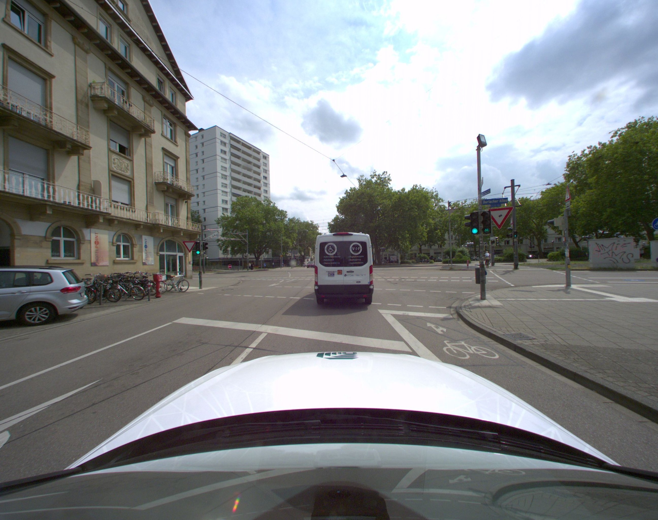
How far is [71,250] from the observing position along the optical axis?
14315mm

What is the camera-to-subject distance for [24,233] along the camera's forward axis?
38.0ft

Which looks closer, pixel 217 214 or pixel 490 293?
pixel 490 293

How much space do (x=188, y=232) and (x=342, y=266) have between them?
21.1 m

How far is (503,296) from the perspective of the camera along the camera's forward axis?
370 inches

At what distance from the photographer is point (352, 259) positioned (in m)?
7.80

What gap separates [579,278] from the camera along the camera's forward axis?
13648 millimetres

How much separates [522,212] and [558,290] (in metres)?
68.0

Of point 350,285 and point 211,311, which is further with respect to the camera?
point 211,311

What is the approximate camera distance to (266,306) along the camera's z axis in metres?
8.60

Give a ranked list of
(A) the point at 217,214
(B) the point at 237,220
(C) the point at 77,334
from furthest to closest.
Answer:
1. (A) the point at 217,214
2. (B) the point at 237,220
3. (C) the point at 77,334

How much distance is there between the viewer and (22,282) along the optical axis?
7.04 metres

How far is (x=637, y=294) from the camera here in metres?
7.96

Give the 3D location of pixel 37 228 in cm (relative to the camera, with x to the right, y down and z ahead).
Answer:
(-1448, -142, 1203)

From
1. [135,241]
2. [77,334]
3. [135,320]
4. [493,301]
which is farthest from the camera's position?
[135,241]

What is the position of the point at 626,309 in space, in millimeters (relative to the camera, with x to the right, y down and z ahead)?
(7063, 1222, 5937)

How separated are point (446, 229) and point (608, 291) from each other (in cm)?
7209

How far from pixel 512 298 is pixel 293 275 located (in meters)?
20.7

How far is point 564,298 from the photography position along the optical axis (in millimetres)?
8176

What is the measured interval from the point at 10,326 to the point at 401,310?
36.9 ft

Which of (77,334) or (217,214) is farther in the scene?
(217,214)

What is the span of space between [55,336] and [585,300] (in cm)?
1471

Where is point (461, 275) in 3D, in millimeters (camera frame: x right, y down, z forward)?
(9249, 1229, 17834)
